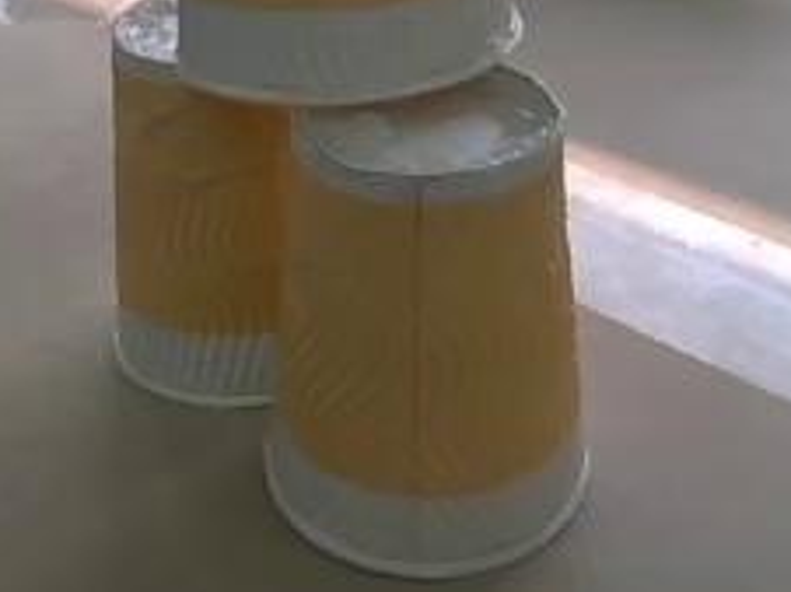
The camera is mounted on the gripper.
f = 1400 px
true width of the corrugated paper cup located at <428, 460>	0.06 m
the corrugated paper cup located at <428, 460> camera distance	0.27 m
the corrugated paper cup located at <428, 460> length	0.09 m
